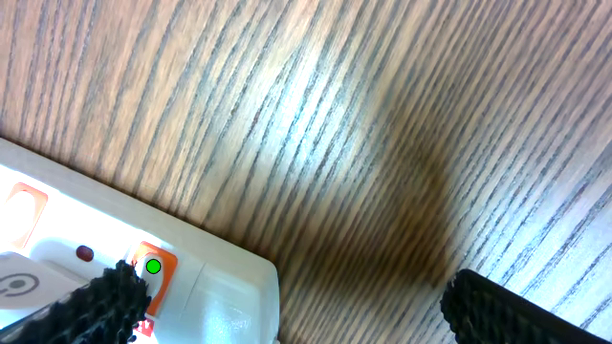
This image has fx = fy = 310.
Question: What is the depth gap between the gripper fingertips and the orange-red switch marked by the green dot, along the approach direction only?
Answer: 0.9 centimeters

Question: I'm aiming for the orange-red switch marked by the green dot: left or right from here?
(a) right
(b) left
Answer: b

